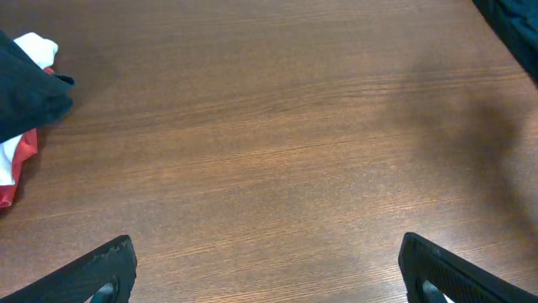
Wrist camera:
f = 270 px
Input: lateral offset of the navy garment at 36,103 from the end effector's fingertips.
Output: I'd say 10.9 in left.
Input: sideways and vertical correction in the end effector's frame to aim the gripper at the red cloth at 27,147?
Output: Go 12.0 in left and 2.9 in down.
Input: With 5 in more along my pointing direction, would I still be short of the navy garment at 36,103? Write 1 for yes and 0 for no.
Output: 1
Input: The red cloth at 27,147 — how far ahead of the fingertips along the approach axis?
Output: 9.3 in from the fingertips.
